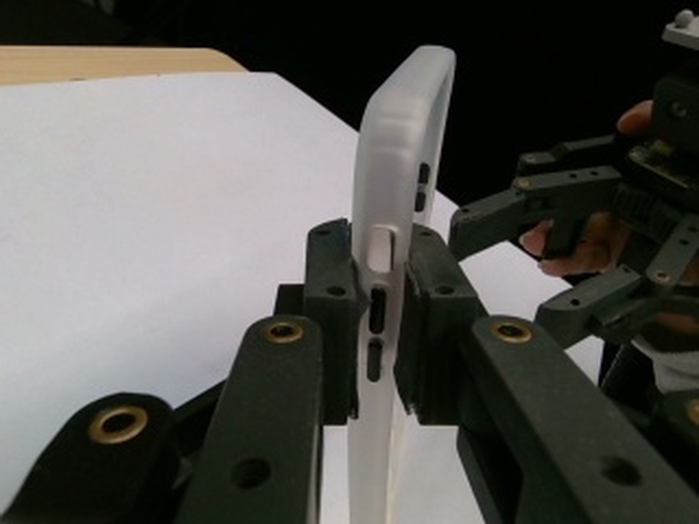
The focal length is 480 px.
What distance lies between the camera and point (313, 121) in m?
0.549

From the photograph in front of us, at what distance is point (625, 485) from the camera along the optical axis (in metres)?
0.046

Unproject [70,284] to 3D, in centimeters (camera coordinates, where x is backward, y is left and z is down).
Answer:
(-25.3, 15.1, 1.2)

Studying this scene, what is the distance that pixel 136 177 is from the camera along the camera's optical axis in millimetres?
339

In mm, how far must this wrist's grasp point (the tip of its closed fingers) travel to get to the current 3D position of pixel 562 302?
84

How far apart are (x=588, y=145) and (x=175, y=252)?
246mm

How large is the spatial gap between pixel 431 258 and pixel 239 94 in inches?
18.77

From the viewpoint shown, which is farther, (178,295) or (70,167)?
(70,167)

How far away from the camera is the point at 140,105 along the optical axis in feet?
1.342

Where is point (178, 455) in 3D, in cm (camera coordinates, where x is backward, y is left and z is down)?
(-6.0, 2.2, 2.5)

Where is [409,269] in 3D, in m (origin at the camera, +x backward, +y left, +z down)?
(-0.090, -0.011, 0.001)

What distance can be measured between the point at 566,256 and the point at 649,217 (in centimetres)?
4.8

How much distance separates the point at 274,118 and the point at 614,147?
1.191ft

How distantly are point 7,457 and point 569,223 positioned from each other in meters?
0.268

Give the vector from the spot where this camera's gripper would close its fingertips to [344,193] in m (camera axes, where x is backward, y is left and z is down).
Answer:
(-0.348, 0.013, -0.074)

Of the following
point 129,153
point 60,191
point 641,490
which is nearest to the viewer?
point 641,490

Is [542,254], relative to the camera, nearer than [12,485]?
No

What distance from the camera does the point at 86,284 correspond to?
0.843 feet

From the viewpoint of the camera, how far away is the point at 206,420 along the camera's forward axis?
69 mm

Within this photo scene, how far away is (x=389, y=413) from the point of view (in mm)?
107

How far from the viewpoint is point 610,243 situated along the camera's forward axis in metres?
0.244

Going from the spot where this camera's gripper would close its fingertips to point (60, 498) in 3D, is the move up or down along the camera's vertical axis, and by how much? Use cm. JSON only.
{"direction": "down", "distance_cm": 1.6}

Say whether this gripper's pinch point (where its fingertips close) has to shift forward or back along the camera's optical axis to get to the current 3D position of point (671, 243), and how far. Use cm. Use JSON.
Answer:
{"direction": "forward", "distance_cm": 7.0}

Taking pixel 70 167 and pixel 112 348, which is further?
pixel 70 167

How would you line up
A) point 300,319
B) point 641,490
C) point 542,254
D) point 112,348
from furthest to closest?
point 542,254
point 112,348
point 300,319
point 641,490

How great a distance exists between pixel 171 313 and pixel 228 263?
0.201 feet

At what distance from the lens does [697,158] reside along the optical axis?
20.0cm
